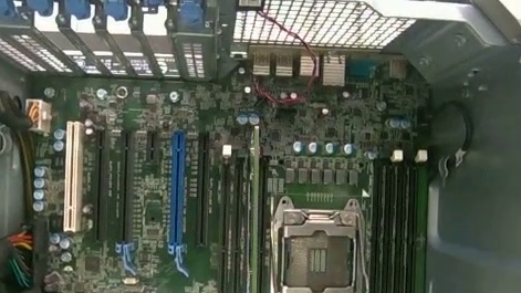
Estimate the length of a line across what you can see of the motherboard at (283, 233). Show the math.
Real size ≈ 30.7 cm
Edge pixels: (49, 247), (425, 225)
Size in pixels = √((425 − 49)² + (247 − 225)²) = 377 px
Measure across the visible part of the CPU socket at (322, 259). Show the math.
Real size ≈ 7.6 cm
Edge pixels: (272, 259), (363, 259)
Size in pixels = 363 − 272 = 91 px
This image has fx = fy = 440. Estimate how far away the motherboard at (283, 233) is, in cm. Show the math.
Depth = focal length × real size / size in pixels = 440 × 30.7 / 377 = 35.8 cm
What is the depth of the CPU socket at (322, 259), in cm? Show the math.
Depth = focal length × real size / size in pixels = 440 × 7.6 / 91 = 36.7 cm
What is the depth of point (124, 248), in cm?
34.1
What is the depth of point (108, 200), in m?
0.355
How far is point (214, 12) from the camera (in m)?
0.247
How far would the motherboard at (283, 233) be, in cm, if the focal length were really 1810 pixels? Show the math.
Depth = focal length × real size / size in pixels = 1810 × 30.7 / 377 = 147.4 cm
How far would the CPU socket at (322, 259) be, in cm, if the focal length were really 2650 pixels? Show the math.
Depth = focal length × real size / size in pixels = 2650 × 7.6 / 91 = 221.3 cm
